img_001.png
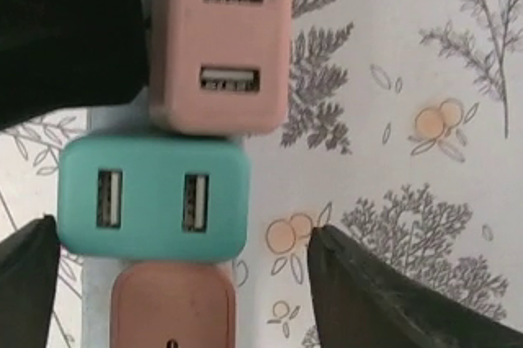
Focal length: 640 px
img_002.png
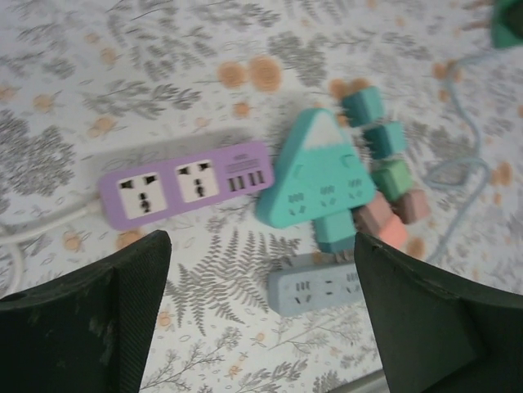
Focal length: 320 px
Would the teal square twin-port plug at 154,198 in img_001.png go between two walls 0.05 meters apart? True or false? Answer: True
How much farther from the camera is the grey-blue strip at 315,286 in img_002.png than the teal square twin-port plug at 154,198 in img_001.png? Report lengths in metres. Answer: 0.216
